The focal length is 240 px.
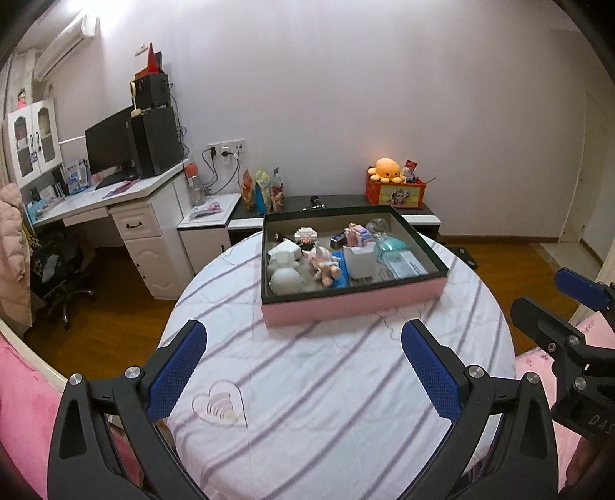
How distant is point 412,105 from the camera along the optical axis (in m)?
1.101

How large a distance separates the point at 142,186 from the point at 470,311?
4.148 ft

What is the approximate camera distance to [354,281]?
0.379 meters

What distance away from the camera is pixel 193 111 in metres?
1.127

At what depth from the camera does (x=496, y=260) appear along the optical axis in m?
1.443

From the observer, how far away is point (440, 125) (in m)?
1.152

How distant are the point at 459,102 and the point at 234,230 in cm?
161.2

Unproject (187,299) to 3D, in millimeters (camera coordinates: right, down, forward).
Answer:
(-192, 77, 360)

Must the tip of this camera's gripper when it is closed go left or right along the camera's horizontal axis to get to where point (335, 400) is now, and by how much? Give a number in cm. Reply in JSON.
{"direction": "right", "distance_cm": 3.7}

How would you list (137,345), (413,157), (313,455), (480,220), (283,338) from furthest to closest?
(480,220) > (413,157) > (137,345) > (283,338) > (313,455)

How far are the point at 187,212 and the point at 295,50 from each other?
112.7cm

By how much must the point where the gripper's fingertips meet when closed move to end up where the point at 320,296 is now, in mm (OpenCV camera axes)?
(24, 20, 166)

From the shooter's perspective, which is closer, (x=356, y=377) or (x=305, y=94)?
(x=356, y=377)

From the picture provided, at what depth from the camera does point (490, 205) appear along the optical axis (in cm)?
144.6

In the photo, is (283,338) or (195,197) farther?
(195,197)

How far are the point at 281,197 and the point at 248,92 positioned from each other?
2.146ft

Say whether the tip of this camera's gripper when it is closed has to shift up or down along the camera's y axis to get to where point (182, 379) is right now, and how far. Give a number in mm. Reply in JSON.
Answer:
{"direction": "down", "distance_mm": 17}

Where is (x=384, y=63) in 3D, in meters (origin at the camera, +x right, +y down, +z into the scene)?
(0.468, -1.077, 0.964)

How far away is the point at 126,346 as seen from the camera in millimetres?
1003

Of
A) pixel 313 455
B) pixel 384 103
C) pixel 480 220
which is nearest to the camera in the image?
pixel 313 455

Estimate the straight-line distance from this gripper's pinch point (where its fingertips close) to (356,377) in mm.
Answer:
174

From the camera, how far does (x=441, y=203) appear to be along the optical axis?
1469mm

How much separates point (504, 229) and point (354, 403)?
2263mm

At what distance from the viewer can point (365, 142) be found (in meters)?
1.265

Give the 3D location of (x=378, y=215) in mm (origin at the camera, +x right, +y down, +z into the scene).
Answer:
(166, -82, 495)

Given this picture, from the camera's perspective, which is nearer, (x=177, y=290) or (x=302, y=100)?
(x=302, y=100)

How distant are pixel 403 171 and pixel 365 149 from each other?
11.34 inches
